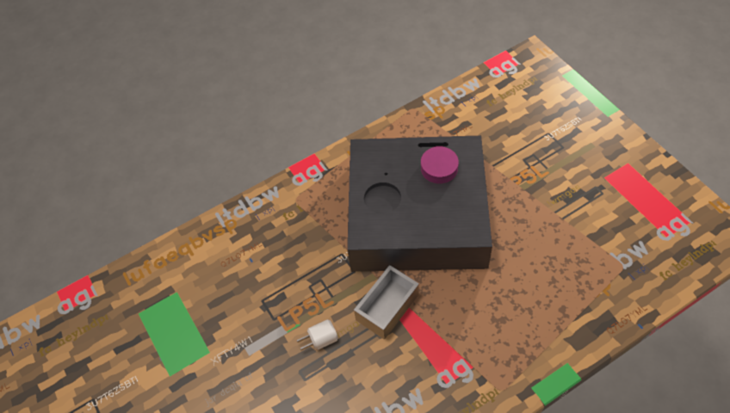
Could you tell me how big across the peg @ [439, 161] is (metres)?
0.054 meters
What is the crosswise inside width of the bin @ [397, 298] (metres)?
0.040 meters
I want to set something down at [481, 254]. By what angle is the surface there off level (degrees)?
90 degrees
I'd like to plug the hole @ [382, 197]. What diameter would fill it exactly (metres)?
0.054 meters
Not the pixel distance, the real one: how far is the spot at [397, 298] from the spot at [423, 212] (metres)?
0.126 meters
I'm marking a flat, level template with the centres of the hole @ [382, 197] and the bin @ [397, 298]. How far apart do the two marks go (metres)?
0.143 meters
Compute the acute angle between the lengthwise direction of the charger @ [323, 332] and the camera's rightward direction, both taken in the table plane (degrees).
25 degrees
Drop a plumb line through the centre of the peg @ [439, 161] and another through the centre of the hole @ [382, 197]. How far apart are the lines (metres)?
0.097 meters
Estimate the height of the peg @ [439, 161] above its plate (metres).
0.017 meters
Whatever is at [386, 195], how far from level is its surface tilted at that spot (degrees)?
0 degrees
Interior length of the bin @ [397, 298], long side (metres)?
0.074 meters
